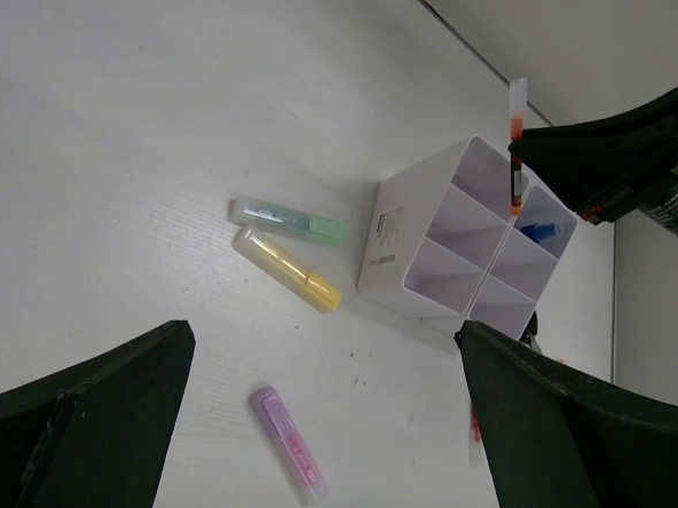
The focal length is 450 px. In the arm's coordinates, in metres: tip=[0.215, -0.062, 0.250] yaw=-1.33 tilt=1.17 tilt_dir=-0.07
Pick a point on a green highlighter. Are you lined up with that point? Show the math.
Green highlighter: pixel (275, 217)
Going straight down, the gripper lands at: (153, 349)
Gap right in the picture ≈ 0.097 m
Gap up in the picture ≈ 0.121 m
Picture right, in the arm's axes = (cos(yaw), sin(yaw)) = (cos(-1.33), sin(-1.33)) = (0.238, -0.971)
Picture up, in the arm's axes = (-sin(yaw), cos(yaw)) = (0.971, 0.238)
Move = gap right × picture right + gap up × picture up = 0.097 × (0.238, -0.971) + 0.121 × (0.971, 0.238) = (0.141, -0.065) m
Goal = tip + move = (0.215, -0.062) + (0.141, -0.065) = (0.356, -0.127) m
Length of the move = √(0.141² + (-0.065)²) = 0.155 m
Lined up (within 0.02 m)? 0.155 ≥ 0.02, so no
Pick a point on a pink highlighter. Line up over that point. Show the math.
Pink highlighter: pixel (265, 401)
Going straight down, the gripper lands at: (153, 349)
Gap right in the picture ≈ 0.093 m
Gap up in the picture ≈ -0.044 m
Picture right, in the arm's axes = (cos(yaw), sin(yaw)) = (cos(-1.33), sin(-1.33)) = (0.238, -0.971)
Picture up, in the arm's axes = (-sin(yaw), cos(yaw)) = (0.971, 0.238)
Move = gap right × picture right + gap up × picture up = 0.093 × (0.238, -0.971) + (-0.044) × (0.971, 0.238) = (-0.021, -0.101) m
Goal = tip + move = (0.215, -0.062) + (-0.021, -0.101) = (0.194, -0.163) m
Length of the move = √((-0.021)² + (-0.101)²) = 0.103 m
Lined up before the move (within 0.02 m)? 0.103 ≥ 0.02, so no
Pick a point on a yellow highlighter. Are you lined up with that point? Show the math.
Yellow highlighter: pixel (252, 243)
Going straight down, the gripper lands at: (153, 349)
Gap right in the picture ≈ 0.077 m
Gap up in the picture ≈ 0.095 m
Picture right, in the arm's axes = (cos(yaw), sin(yaw)) = (cos(-1.33), sin(-1.33)) = (0.238, -0.971)
Picture up, in the arm's axes = (-sin(yaw), cos(yaw)) = (0.971, 0.238)
Move = gap right × picture right + gap up × picture up = 0.077 × (0.238, -0.971) + 0.095 × (0.971, 0.238) = (0.111, -0.052) m
Goal = tip + move = (0.215, -0.062) + (0.111, -0.052) = (0.326, -0.114) m
Length of the move = √(0.111² + (-0.052)²) = 0.123 m
Lined up (within 0.02 m)? 0.123 ≥ 0.02, so no
